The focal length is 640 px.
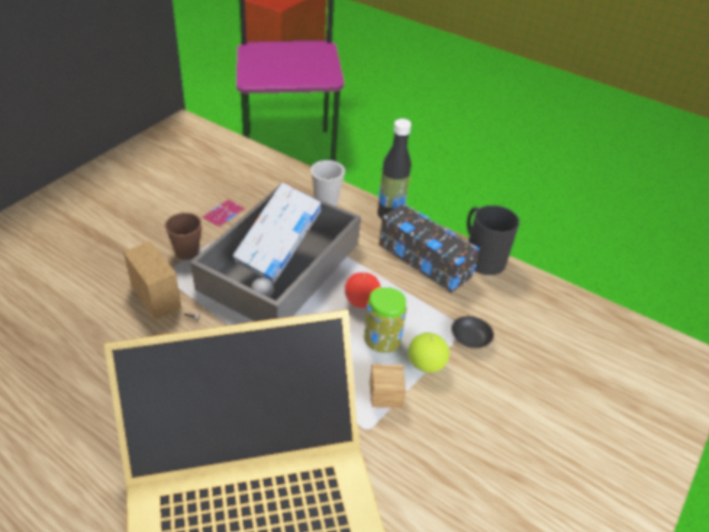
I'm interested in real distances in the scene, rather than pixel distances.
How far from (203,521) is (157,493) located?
0.083 meters

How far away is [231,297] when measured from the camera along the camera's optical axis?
118.8 centimetres

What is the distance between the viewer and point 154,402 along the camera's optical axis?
3.012 ft

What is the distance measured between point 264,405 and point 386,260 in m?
0.485

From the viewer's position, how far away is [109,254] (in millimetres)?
1297

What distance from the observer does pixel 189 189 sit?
1.475 meters

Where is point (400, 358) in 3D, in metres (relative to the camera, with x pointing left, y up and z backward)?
(-0.079, -0.164, -1.160)

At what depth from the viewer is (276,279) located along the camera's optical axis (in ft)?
4.054

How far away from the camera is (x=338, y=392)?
98.9cm

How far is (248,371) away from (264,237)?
1.157ft

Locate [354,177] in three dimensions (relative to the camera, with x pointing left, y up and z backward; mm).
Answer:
(4, 398, -2914)

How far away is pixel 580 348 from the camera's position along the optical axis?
3.982 feet

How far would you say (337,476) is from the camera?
0.975 meters

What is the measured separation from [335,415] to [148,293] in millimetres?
411

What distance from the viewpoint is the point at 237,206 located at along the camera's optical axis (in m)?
1.439

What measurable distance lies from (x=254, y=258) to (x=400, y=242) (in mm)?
304

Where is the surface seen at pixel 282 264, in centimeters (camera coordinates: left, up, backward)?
(13.9, 0.3, -122.1)
